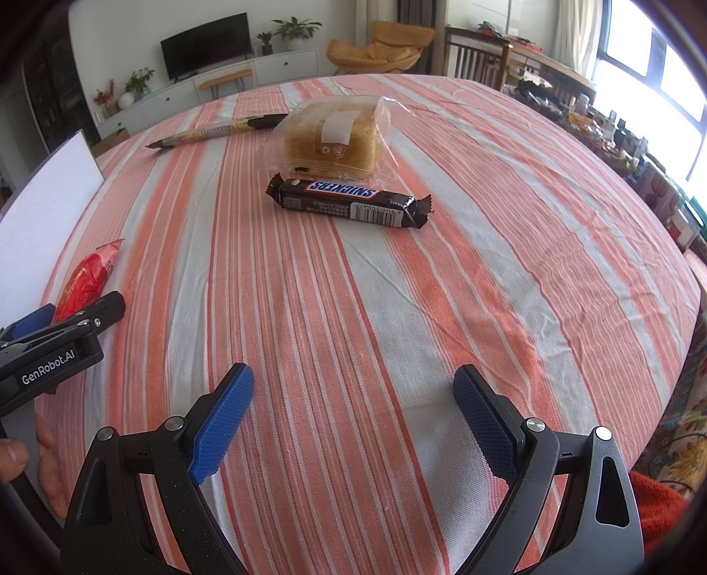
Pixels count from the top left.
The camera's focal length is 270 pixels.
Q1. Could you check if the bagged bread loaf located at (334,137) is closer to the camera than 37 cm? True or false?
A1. true

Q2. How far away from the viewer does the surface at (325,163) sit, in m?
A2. 0.178 m from the camera.

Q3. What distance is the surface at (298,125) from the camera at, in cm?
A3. 16.6 cm or so.

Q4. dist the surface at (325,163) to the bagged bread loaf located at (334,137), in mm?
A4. Best guess: 21 mm.

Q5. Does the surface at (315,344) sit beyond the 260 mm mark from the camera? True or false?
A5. false

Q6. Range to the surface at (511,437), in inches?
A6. Roughly 2.4 in.

